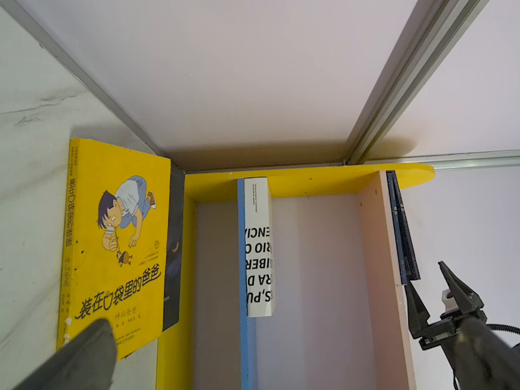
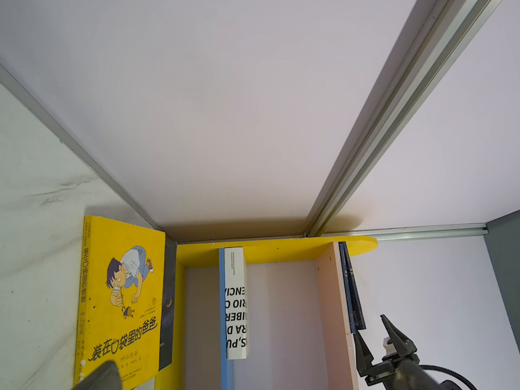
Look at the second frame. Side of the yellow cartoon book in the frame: left.
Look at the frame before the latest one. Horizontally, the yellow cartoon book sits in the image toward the left.
